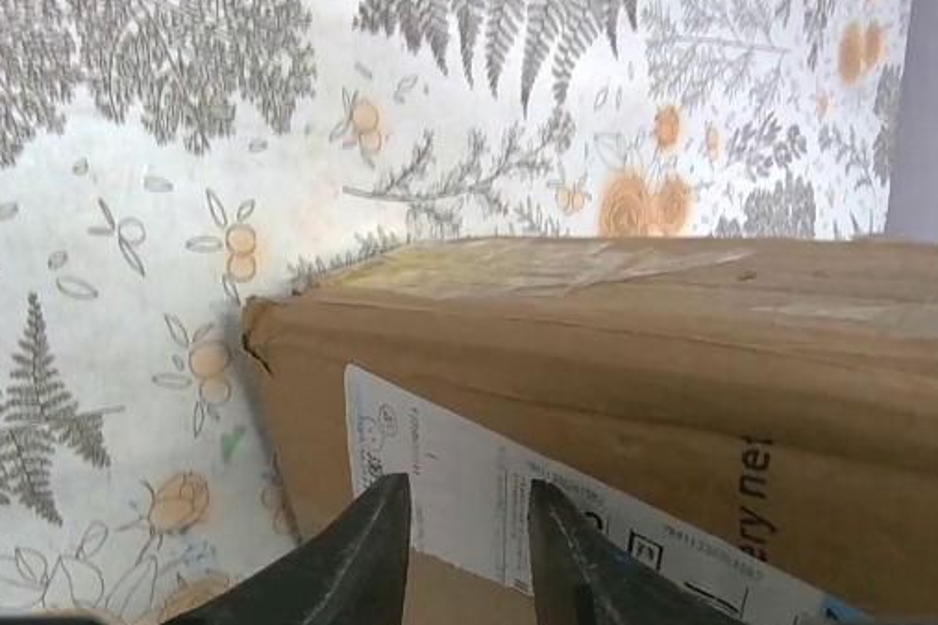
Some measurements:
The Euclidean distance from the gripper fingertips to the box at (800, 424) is 0.07 metres.
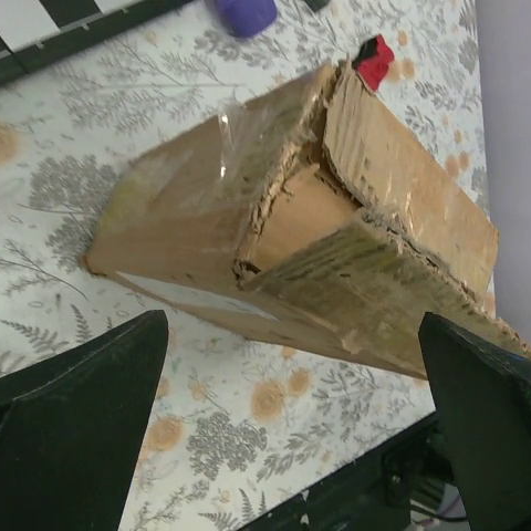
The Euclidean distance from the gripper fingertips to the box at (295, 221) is 0.04 metres.
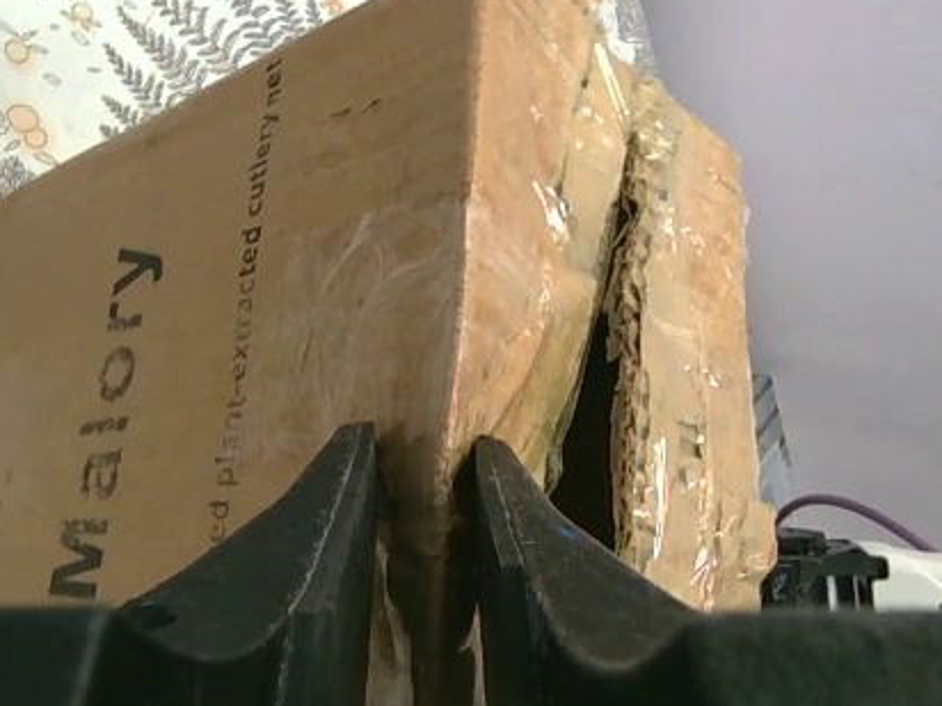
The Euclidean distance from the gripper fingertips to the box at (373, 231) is 0.04 metres.
